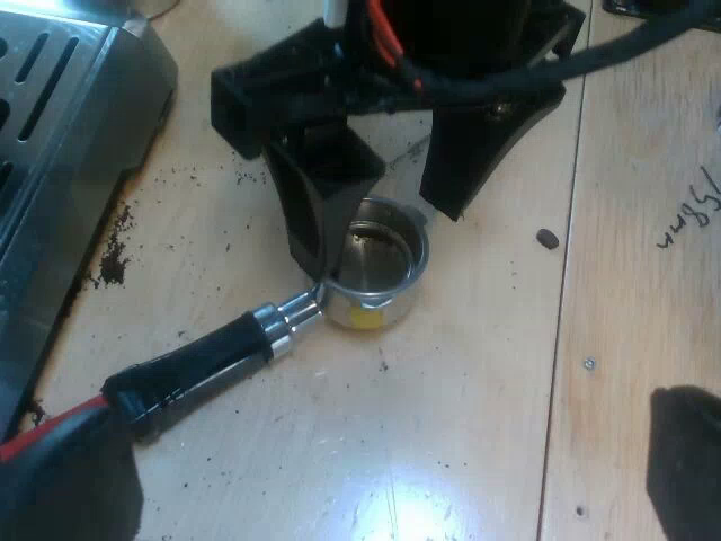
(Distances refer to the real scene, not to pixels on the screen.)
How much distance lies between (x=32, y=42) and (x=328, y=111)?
0.214 m

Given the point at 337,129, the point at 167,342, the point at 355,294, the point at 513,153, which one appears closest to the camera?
the point at 337,129

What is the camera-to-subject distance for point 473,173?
288 mm

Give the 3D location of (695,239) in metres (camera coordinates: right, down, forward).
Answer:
(0.177, -0.026, 0.374)

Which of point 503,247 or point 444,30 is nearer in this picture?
point 444,30

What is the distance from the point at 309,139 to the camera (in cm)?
24.0

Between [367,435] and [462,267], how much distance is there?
0.340 feet

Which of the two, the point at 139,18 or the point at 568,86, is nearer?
the point at 139,18

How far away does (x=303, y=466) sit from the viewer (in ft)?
1.023

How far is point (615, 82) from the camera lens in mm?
425

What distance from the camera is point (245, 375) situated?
32.4cm

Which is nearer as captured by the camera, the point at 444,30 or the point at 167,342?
the point at 444,30

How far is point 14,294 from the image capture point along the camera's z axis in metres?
0.290

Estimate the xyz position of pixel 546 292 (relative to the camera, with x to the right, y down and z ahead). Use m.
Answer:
(0.092, 0.002, 0.357)

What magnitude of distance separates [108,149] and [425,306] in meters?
0.176

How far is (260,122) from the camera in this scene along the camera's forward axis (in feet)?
0.682

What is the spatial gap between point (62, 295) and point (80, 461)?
9.40 inches

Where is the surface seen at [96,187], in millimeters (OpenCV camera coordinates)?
(-133, -49, 334)

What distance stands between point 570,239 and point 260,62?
21.7cm

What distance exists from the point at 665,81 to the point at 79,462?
1.396ft

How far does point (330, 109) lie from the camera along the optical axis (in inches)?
8.54

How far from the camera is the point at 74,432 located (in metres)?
0.104

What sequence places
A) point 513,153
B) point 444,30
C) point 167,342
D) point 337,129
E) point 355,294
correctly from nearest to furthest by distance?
1. point 444,30
2. point 337,129
3. point 355,294
4. point 167,342
5. point 513,153
